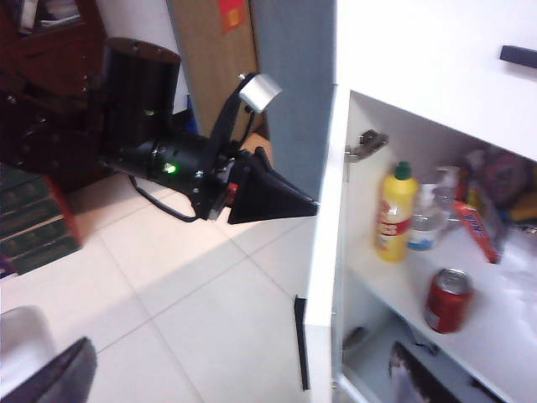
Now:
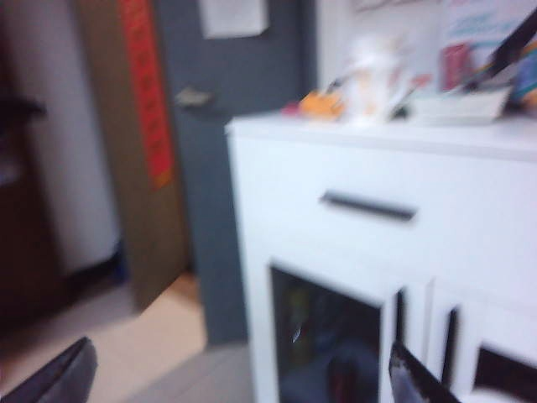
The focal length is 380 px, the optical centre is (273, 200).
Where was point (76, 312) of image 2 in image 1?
hidden
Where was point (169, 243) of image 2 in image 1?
hidden
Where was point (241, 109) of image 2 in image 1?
out of view
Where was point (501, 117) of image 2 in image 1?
out of view
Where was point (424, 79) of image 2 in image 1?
out of view
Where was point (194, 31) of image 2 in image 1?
out of view
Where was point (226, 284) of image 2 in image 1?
[301, 152]
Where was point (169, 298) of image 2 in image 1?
hidden
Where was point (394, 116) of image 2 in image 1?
out of view
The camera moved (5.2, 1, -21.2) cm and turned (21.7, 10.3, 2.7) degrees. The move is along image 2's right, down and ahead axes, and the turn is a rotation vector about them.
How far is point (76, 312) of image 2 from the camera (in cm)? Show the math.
Match in image 1: hidden, so can't triangulate
Depth ≈ 202.0 cm
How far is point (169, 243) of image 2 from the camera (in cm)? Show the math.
Match in image 1: hidden, so can't triangulate
Depth ≈ 220.5 cm
